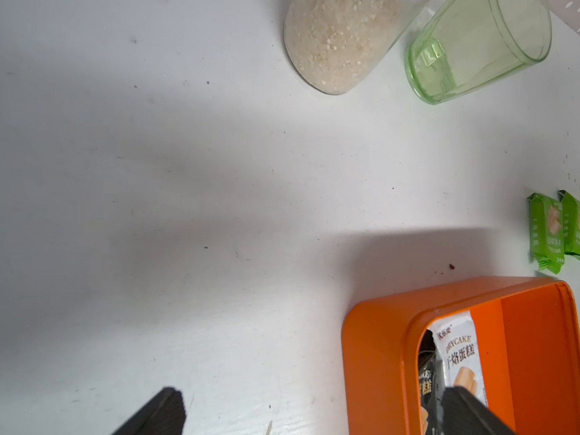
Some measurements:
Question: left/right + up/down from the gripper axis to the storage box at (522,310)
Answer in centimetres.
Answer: Right: 18.9 centimetres; down: 8.3 centimetres

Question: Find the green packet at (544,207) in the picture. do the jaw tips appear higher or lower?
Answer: Lower

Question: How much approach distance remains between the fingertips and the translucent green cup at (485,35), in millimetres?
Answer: 154 millimetres

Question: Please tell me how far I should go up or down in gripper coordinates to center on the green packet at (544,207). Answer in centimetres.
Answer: Down: 2.3 centimetres

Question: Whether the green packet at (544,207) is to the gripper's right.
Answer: Yes

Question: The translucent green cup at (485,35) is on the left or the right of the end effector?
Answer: Right

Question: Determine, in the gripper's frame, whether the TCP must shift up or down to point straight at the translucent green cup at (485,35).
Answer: Up

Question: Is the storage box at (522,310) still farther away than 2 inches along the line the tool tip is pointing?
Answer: Yes

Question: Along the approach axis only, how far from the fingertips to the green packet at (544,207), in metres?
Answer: 0.228 metres

